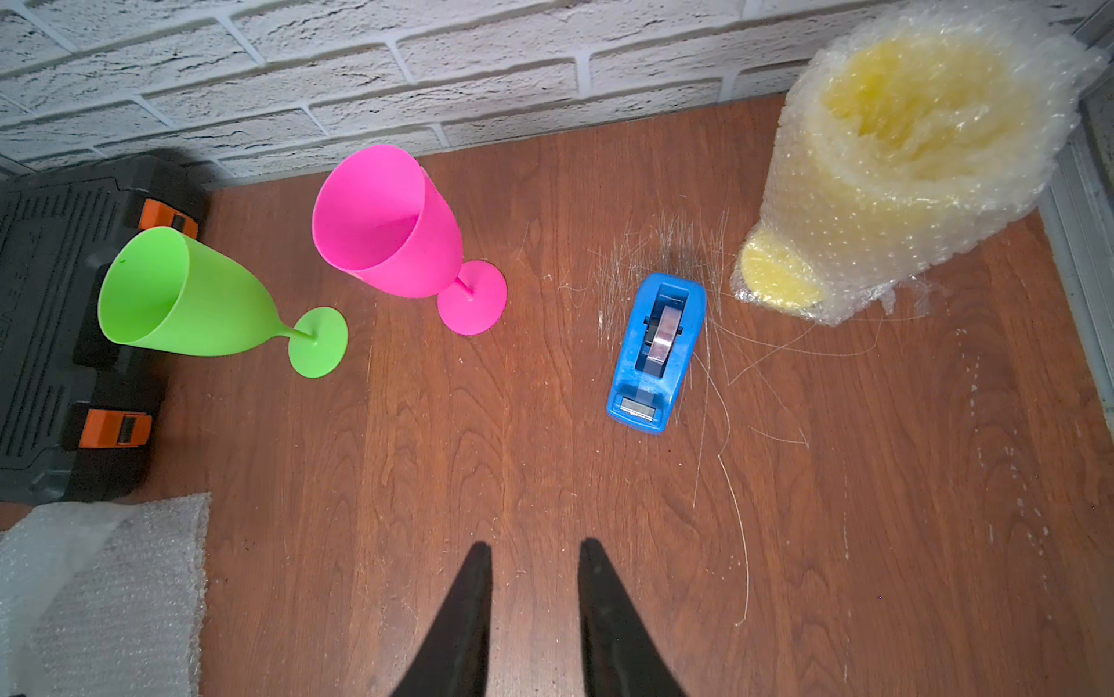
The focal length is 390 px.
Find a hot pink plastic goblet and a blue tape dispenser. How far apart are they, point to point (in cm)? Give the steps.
Hot pink plastic goblet: at (384, 223), depth ≈ 29.9 cm
Blue tape dispenser: at (671, 303), depth ≈ 31.6 cm
Gap in the image plane ≈ 23.1 cm
Depth gap = 31.6 − 29.9 = 1.7 cm
Distance = √(gap in the image plane² + depth gap²) = √(23.1² + 1.7²) = 23.2 cm
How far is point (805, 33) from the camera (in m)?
0.341
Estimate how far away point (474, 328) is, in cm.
38.9
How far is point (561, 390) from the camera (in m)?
0.358
